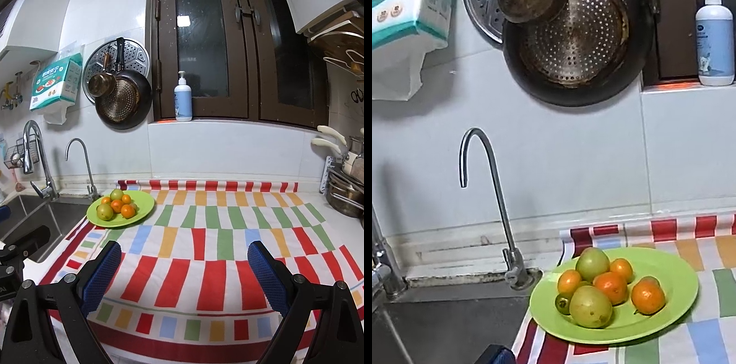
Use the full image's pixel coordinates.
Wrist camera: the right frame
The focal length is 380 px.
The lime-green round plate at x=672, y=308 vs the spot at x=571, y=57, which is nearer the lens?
lime-green round plate at x=672, y=308
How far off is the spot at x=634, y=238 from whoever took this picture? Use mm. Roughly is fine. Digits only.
623
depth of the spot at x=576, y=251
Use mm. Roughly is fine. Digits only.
645
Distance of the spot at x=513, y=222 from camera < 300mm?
no
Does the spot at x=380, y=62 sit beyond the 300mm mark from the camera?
yes
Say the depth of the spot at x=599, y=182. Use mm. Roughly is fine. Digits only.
634
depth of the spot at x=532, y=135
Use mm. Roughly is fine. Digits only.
635
